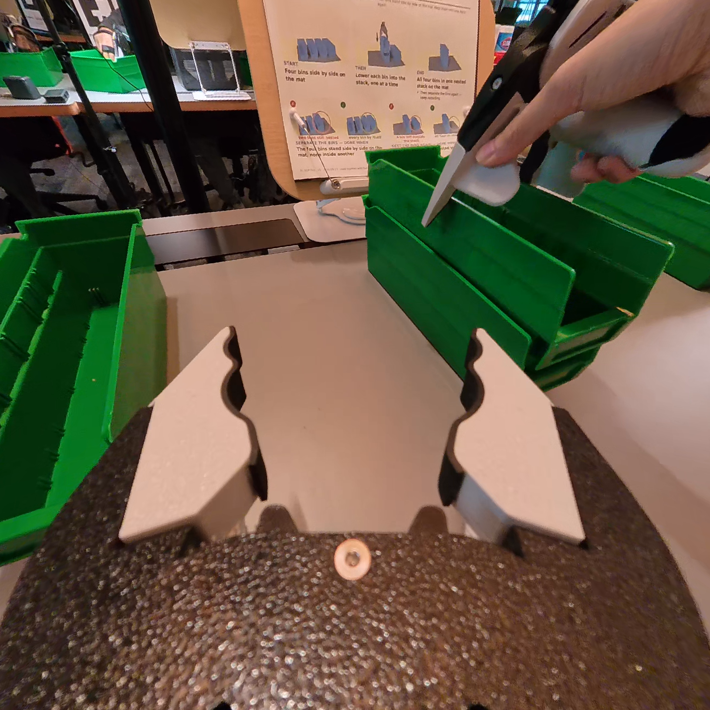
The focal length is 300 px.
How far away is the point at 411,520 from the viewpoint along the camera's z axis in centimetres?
22.4

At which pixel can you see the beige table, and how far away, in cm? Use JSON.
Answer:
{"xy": [326, 307], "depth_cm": 38.7}

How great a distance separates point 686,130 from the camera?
0.154 meters

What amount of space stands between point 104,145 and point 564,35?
161.4 cm

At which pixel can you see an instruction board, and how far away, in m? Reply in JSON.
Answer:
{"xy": [368, 88], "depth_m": 0.380}

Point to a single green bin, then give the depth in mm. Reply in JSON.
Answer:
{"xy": [77, 345], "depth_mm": 308}

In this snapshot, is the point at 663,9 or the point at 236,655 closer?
the point at 236,655

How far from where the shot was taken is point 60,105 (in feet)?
3.468

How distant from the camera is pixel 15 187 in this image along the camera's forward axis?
1.430 metres

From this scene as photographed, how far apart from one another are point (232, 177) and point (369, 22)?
6.909ft

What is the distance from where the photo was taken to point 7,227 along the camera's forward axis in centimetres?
161.8

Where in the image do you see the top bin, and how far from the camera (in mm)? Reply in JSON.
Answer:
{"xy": [519, 265], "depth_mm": 208}

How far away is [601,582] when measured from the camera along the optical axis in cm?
5.1

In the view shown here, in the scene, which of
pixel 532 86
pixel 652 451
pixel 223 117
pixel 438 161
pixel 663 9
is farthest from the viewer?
pixel 223 117

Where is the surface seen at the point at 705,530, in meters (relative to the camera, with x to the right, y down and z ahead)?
(0.270, 0.135, 0.229)

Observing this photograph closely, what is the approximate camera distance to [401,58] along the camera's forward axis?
0.382m

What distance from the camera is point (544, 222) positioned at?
272 mm

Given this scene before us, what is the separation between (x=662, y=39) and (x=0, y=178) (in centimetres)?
225.8

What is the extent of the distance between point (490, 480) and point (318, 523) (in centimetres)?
19.0

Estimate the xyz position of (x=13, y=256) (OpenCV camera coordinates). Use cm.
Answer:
(-30.4, -8.8, 26.4)

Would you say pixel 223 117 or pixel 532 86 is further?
pixel 223 117
